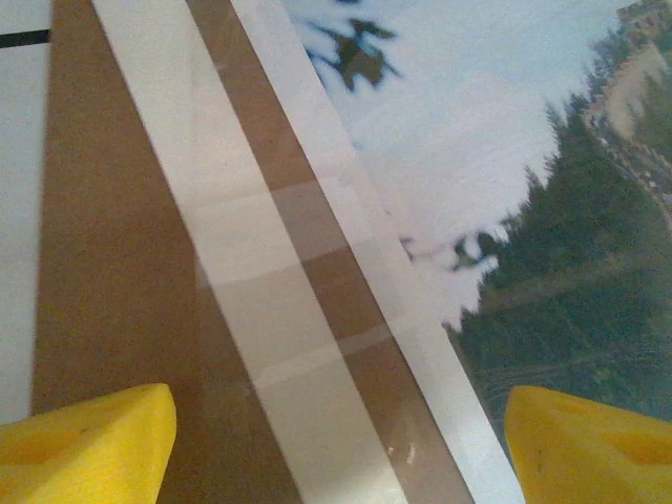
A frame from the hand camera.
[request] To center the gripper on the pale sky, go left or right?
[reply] right
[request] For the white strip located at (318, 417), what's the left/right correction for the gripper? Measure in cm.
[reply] left 0.6
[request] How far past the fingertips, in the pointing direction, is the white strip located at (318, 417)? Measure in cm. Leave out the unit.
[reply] 1.2
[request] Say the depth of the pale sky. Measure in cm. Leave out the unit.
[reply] 14.4
